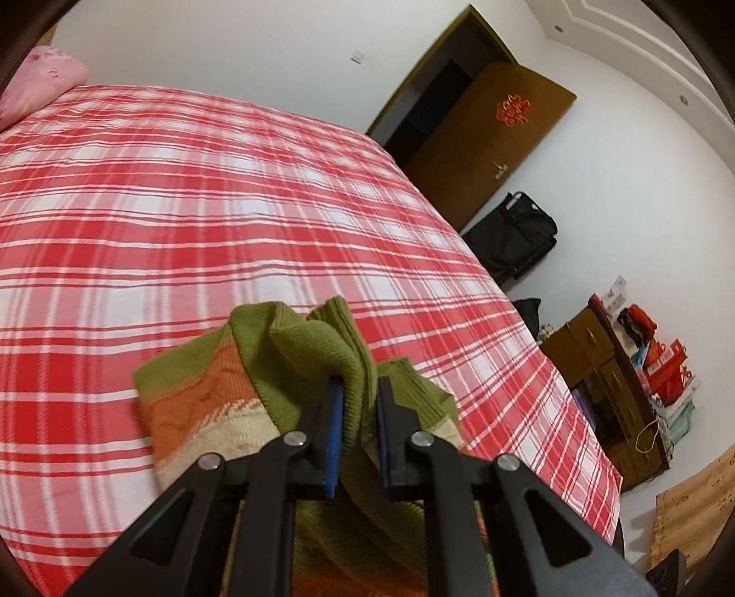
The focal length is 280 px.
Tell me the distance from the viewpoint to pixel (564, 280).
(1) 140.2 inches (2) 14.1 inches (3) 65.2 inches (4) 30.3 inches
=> 3
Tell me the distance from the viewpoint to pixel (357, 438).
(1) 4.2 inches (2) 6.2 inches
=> 1
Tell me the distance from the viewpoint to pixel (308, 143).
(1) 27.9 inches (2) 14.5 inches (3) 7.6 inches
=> 1
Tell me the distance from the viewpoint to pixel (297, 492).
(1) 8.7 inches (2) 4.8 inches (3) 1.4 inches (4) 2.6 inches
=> 4
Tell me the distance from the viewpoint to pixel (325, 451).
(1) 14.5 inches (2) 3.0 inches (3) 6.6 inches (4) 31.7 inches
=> 2
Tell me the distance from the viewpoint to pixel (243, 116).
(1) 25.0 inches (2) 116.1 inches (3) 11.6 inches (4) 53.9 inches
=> 1
